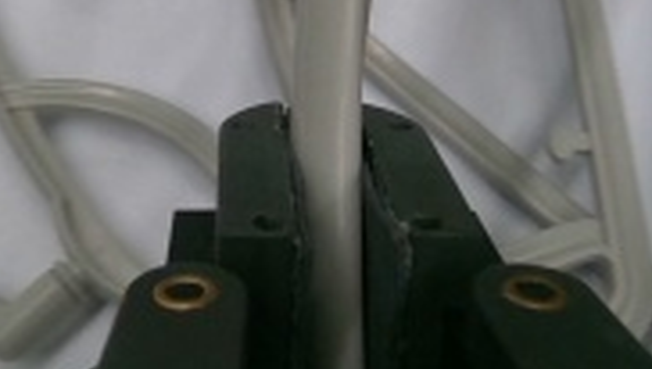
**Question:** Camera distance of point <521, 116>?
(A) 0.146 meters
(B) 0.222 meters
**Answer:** B

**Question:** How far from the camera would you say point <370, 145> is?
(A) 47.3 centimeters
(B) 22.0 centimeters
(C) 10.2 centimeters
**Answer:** C

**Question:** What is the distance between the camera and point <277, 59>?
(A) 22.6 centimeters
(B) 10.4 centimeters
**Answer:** A

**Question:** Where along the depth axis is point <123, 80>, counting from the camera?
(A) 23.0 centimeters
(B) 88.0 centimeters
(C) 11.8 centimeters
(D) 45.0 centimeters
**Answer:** A

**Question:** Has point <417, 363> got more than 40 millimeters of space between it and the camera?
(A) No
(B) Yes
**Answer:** B

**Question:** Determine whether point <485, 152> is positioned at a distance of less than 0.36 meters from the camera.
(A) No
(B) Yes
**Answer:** B

